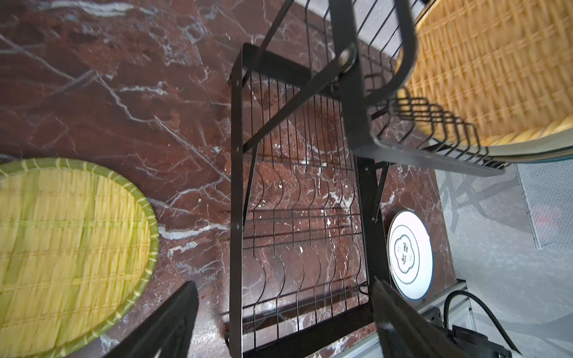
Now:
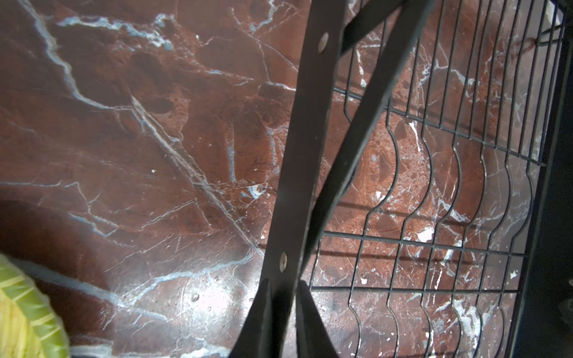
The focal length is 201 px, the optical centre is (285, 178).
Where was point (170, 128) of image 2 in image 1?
[173, 126]
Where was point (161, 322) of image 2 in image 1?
[186, 213]
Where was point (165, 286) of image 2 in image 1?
[184, 196]
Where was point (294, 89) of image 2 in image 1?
[224, 104]
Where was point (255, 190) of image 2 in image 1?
[217, 149]
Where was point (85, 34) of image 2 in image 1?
[130, 93]
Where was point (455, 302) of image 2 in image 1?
[332, 193]
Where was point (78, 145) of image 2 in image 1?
[134, 137]
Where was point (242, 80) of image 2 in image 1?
[200, 103]
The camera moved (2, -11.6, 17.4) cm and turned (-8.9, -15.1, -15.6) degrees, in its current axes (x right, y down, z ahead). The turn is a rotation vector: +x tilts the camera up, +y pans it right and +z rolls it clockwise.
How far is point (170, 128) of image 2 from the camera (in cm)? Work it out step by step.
In image 1: (173, 126)
Lens distortion: small
Without the rotation = (173, 126) rotated by (8.9, 15.1, 15.6) degrees = (251, 77)
Shift in x = 251 - 170 = 81 px
Pixels from centre = 251 - 285 = -34 px
Depth = (focal length * move right - pixels from centre * move ahead) / shift = (201 * 2 - (-34) * 17.4) / 81 = (402 - (-591.6)) / 81 = 993.6 / 81 = 12.3 cm
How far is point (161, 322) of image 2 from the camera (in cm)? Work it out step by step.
In image 1: (186, 213)
Lens distortion: small, but non-square pixels can throw off triangulation
Depth ~ 13.2 cm
